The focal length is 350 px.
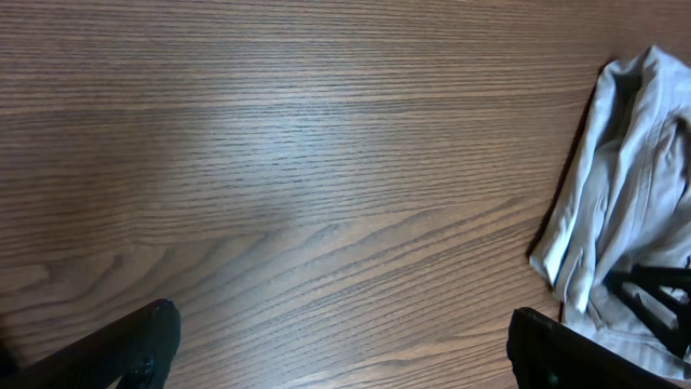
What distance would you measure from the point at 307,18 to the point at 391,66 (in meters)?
0.07

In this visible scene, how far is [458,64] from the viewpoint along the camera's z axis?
0.29m

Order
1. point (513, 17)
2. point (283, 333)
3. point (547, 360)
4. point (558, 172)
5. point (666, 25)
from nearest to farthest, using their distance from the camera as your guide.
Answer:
point (547, 360) → point (283, 333) → point (513, 17) → point (558, 172) → point (666, 25)

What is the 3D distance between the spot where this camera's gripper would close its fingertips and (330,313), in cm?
19.2

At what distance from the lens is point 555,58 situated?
331mm

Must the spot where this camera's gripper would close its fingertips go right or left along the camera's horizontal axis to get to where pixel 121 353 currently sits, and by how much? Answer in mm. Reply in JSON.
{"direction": "left", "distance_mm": 46}

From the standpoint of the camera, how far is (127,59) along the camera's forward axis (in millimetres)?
214

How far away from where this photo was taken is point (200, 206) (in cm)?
23.7

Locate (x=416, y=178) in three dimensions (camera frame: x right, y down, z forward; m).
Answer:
(0.058, -0.014, 0.292)

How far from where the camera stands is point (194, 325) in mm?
243

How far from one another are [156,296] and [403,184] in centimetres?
19.8

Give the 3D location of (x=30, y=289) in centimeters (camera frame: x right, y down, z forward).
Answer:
(-19.0, 5.6, 20.9)

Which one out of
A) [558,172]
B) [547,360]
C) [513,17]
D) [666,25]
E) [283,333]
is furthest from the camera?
[666,25]

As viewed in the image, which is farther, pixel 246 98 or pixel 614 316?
pixel 614 316

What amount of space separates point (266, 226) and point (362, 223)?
75 millimetres

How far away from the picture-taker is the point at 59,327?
216 millimetres

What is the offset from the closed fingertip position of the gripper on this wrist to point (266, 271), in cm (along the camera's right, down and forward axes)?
(-5.8, 2.2, 16.1)

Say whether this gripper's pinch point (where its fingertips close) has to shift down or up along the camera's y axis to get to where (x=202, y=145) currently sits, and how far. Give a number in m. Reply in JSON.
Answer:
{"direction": "up", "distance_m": 0.067}

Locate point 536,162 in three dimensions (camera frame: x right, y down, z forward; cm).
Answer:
(18.2, -3.2, 33.6)

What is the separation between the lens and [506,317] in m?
0.34

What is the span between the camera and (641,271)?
1.078 feet

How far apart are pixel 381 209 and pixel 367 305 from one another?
8.0 cm

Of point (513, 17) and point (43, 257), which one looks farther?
point (513, 17)

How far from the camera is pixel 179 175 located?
0.23 m

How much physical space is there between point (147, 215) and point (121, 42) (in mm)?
108

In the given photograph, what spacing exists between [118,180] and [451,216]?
253 millimetres

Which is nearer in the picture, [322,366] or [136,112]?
[136,112]
